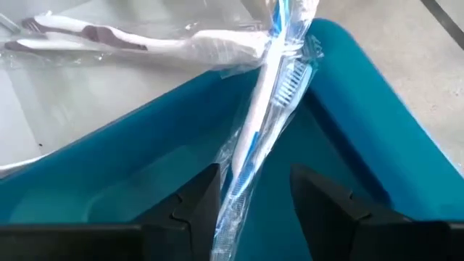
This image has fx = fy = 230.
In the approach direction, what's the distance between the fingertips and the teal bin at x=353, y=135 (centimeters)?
About 3.5 centimeters
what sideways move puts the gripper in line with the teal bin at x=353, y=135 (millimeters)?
Right by 59 millimeters
